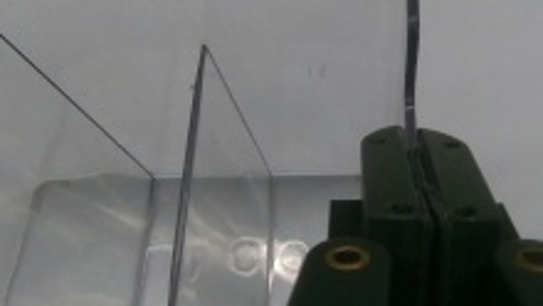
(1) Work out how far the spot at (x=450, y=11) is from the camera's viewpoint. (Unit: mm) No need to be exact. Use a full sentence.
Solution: The photo places the spot at (x=450, y=11) at a depth of 207 mm.
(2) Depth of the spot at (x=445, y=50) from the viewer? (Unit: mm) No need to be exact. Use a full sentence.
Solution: As far as I can tell, the spot at (x=445, y=50) is 200 mm from the camera.
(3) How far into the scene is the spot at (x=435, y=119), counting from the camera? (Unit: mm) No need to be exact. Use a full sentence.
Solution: The spot at (x=435, y=119) lies at roughly 189 mm from the camera.
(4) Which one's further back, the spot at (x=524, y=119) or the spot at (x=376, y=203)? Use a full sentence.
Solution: Depth comparison of the spot at (x=524, y=119) and the spot at (x=376, y=203): the farther is the spot at (x=524, y=119).
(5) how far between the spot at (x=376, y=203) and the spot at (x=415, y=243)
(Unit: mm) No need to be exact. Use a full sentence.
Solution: A straight line from the spot at (x=376, y=203) to the spot at (x=415, y=243) would be 9 mm long.
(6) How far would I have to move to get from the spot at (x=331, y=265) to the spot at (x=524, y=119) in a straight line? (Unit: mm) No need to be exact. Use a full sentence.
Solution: The distance of the spot at (x=331, y=265) from the spot at (x=524, y=119) is about 142 mm.
